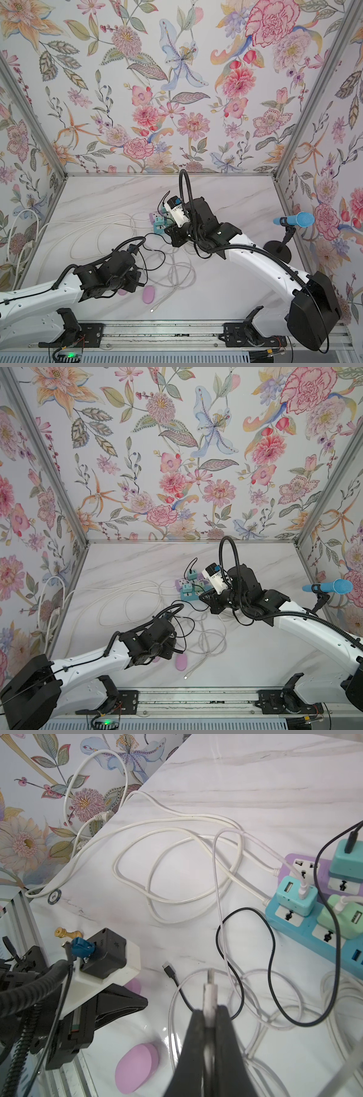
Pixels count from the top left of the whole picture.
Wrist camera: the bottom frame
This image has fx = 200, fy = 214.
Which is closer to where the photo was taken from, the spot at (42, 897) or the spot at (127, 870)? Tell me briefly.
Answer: The spot at (127, 870), I think.
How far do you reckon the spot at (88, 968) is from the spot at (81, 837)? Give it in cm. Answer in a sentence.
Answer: I get 55.0 centimetres.
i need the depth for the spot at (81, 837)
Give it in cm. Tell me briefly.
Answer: Looks like 62.0 centimetres.
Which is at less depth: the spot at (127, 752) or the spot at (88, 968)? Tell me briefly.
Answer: Going with the spot at (88, 968).
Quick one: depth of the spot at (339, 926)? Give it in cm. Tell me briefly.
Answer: 19.3 centimetres.
